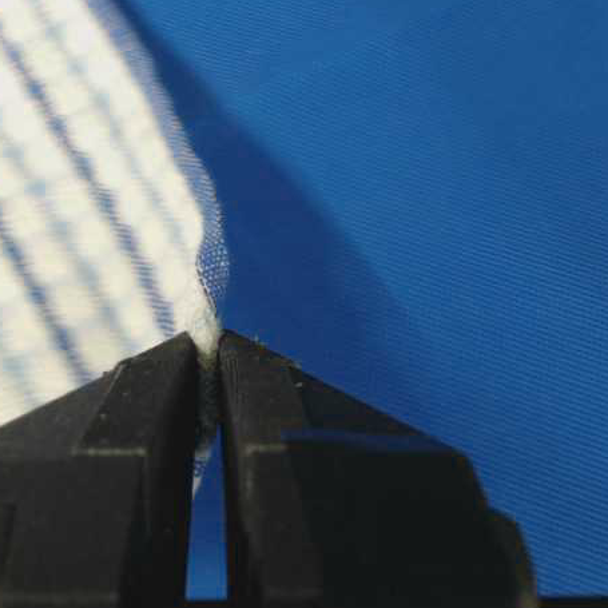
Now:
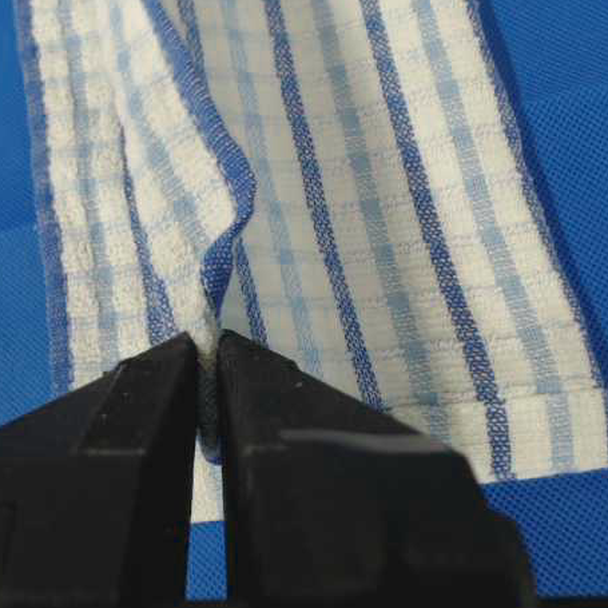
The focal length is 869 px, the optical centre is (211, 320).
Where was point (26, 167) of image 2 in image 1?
out of view
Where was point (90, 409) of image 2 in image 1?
on the gripper
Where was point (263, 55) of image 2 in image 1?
out of view
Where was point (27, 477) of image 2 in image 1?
on the gripper
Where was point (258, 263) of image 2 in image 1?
out of view
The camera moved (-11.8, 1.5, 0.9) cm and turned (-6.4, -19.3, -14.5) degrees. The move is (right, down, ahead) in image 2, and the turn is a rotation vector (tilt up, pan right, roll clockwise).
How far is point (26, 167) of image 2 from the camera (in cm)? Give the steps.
Same point in image 1: out of view, so can't triangulate
Depth by eye ≈ 24.7 cm
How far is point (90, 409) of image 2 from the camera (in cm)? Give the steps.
Same point in image 1: it moves with the camera, so can't triangulate
Depth by eye ≈ 10.4 cm
